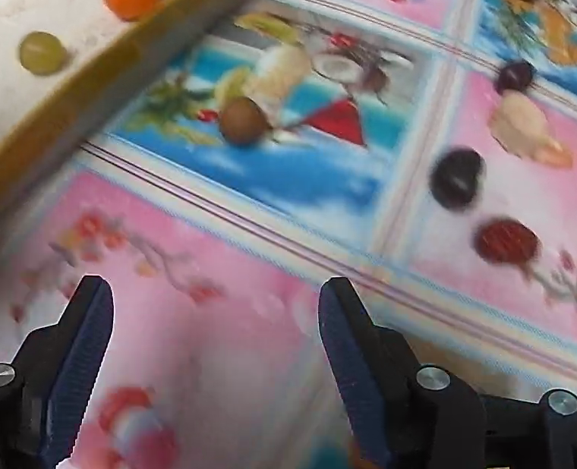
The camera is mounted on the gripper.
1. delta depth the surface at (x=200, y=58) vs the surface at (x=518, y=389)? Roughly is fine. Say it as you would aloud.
Seven centimetres
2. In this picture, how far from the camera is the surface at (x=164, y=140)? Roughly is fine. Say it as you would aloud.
Twenty centimetres
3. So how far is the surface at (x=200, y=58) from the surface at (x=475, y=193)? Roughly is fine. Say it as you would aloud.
Fifteen centimetres
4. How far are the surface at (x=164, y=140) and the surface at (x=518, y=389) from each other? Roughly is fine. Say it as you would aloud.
Nineteen centimetres
